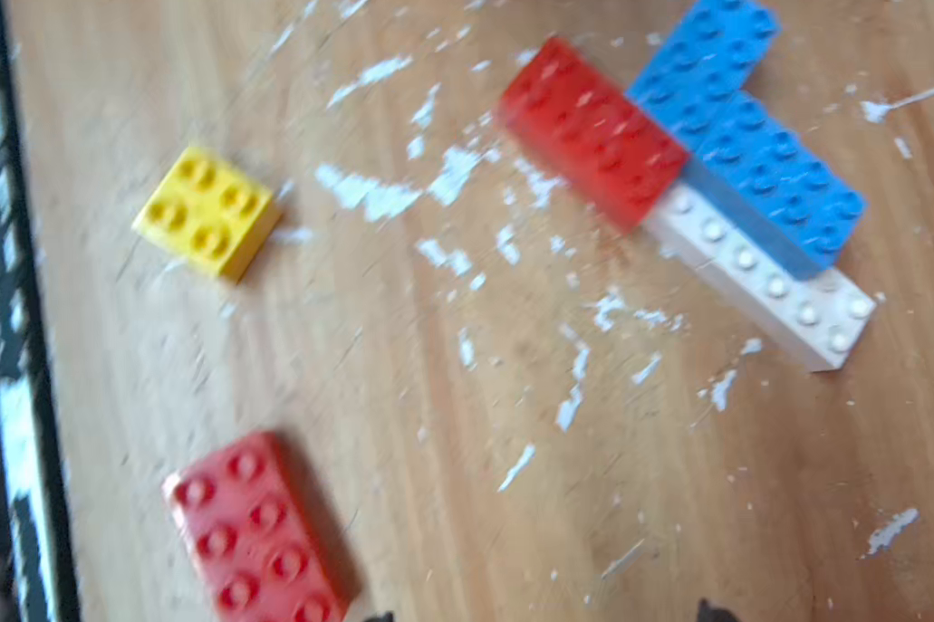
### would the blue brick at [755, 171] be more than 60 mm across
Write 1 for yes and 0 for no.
0

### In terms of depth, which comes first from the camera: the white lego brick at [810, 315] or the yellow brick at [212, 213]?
The yellow brick.

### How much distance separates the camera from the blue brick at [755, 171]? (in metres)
0.230 m.

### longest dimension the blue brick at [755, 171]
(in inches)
2.7 in.

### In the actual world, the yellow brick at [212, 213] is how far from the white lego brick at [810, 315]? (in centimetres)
22.4 cm.

